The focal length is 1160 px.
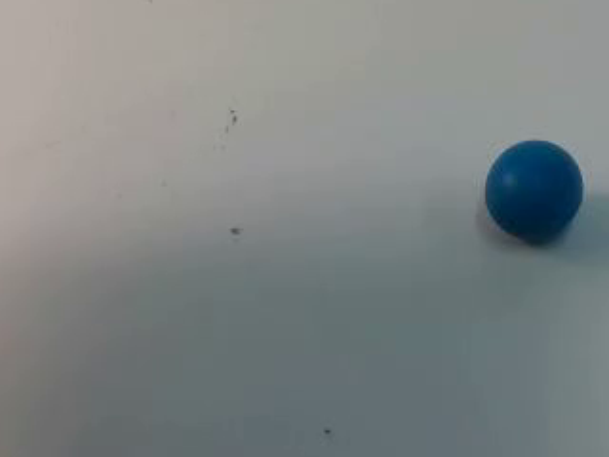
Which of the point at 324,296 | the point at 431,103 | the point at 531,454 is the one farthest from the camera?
the point at 431,103

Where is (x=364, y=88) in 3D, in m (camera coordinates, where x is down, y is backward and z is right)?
(-0.072, -0.605, 0.031)

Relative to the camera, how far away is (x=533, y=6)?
2.095ft

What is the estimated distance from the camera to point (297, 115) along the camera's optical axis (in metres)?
0.595

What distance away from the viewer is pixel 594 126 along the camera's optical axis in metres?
0.569

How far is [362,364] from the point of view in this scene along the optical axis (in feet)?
1.580

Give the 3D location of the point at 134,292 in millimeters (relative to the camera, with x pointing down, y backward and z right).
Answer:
(29, -522, -76)

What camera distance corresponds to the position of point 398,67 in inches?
24.15

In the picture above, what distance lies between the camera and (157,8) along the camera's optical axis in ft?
2.191

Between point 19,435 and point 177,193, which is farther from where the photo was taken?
point 177,193

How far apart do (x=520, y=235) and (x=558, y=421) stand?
3.68 inches

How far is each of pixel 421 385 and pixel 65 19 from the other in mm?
322

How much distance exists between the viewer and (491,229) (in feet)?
1.731

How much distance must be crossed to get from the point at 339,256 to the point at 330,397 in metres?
0.078

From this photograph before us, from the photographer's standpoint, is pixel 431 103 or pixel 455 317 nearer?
pixel 455 317

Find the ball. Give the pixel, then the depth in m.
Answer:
(533,189), 0.493 m

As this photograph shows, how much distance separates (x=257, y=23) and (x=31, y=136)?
140mm

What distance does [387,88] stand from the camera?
1.980 ft
